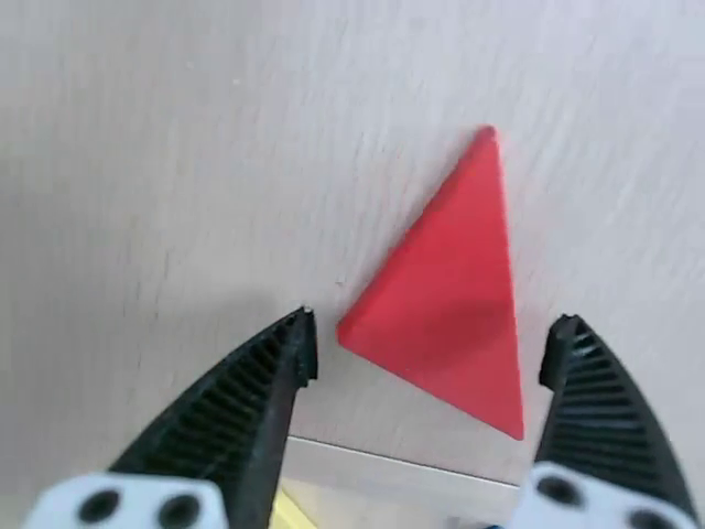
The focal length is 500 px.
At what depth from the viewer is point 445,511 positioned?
0.607 ft

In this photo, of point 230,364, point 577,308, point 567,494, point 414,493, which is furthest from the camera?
point 414,493

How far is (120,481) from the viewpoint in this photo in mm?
75

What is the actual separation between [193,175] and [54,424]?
0.320 feet

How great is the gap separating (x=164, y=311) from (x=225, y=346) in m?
0.021

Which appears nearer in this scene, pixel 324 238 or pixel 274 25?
pixel 274 25

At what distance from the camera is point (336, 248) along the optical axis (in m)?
0.141

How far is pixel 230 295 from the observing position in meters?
0.145

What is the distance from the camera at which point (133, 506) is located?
72 mm

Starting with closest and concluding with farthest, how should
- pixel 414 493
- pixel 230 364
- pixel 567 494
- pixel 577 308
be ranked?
pixel 567 494, pixel 230 364, pixel 577 308, pixel 414 493

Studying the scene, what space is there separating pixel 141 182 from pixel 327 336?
0.224 ft

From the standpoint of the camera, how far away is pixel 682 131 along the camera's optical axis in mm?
132

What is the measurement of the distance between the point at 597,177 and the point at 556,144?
1.6 cm

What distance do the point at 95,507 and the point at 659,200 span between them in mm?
150

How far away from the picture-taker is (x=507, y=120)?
128 millimetres

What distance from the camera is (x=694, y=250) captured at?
147 millimetres

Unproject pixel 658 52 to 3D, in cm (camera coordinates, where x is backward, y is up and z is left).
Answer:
(-12.4, 5.1, -7.7)

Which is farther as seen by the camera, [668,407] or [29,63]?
[668,407]

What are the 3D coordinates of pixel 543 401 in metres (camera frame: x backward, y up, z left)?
(-0.168, -0.048, -0.066)

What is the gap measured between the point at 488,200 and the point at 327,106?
49mm

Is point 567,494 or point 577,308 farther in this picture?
point 577,308

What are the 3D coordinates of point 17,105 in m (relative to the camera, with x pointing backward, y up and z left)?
(-0.118, 0.036, 0.078)

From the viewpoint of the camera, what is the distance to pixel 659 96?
128 millimetres
